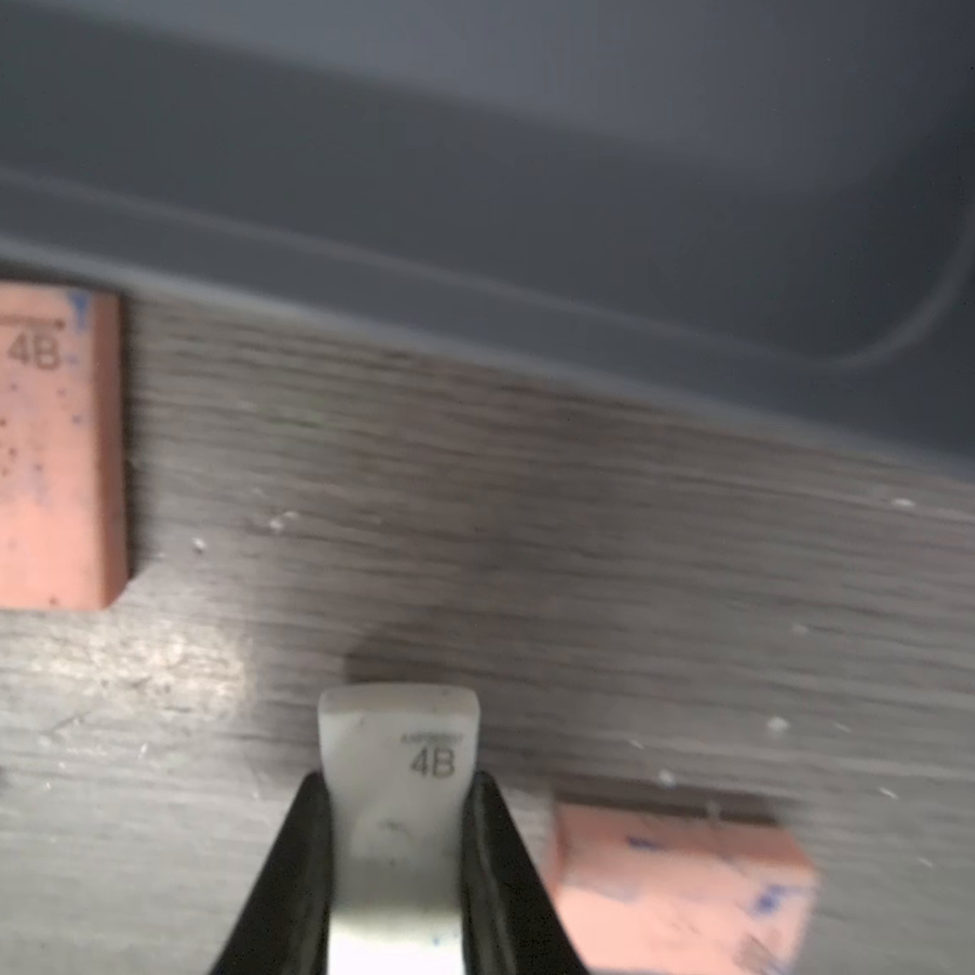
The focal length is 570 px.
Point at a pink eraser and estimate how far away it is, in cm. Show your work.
Pixel: (16, 350)
Edges: (12, 283), (23, 608)
Size in the image = sqrt((23 - 12)^2 + (608 - 283)^2) = 325 px
Real size ≈ 4.3 cm
Distance from the camera = focal length * real size / size in the image = 570 * 4.3 / 325 = 7.5 cm
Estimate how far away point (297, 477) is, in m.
0.091
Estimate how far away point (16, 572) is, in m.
0.084
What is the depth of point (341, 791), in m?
0.083
